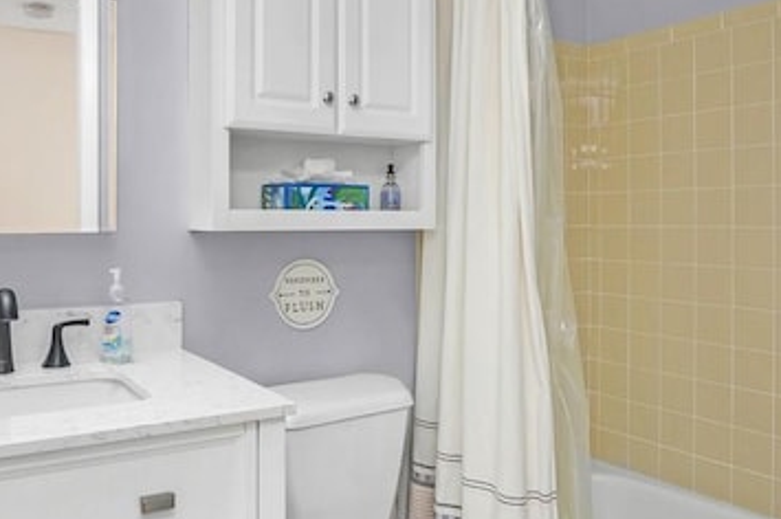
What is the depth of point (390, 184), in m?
2.02
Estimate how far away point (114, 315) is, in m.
1.63
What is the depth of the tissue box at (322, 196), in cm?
186.0
